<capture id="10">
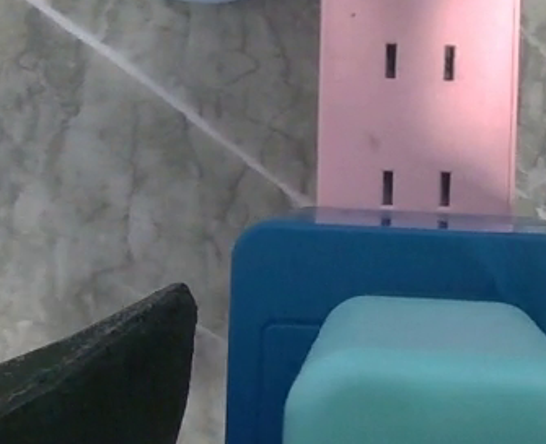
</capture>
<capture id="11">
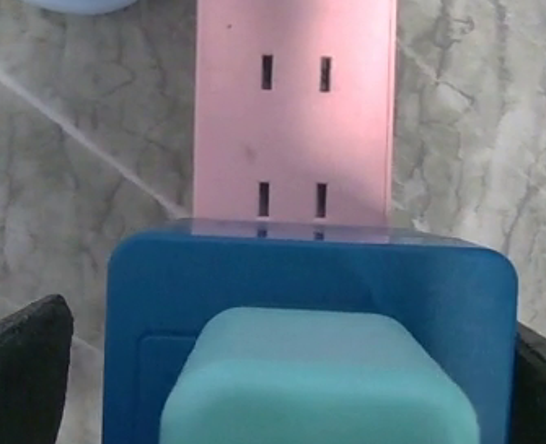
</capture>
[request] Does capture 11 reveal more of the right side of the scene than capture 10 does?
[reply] yes
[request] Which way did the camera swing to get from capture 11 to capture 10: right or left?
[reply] left
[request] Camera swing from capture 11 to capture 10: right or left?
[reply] left
